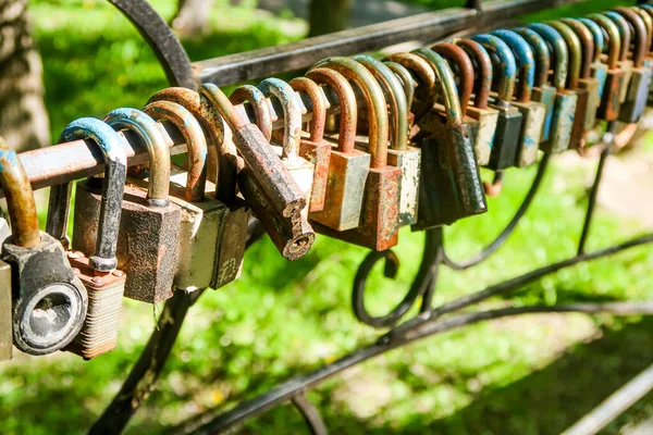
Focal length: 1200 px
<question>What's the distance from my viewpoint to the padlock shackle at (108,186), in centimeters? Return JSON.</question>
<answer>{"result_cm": 59.9}</answer>
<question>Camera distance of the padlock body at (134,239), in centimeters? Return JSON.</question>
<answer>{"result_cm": 62.5}</answer>
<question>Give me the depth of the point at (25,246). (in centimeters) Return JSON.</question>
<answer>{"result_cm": 57.1}</answer>
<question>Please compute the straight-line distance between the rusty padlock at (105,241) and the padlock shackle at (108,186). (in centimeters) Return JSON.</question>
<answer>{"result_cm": 2.8}</answer>
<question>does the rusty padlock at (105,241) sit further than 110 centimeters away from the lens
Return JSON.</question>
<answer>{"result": false}</answer>
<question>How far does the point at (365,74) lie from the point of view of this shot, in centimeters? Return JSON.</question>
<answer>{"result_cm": 72.1}</answer>
